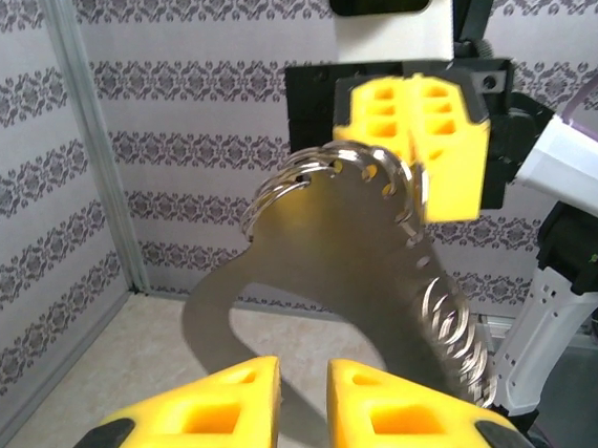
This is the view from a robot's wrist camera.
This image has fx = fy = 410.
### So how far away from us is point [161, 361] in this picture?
79.6 cm

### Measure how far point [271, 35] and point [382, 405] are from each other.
70.2 cm

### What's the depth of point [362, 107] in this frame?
14.8 cm

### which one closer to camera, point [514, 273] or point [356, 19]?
point [356, 19]

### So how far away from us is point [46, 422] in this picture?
69.1 cm

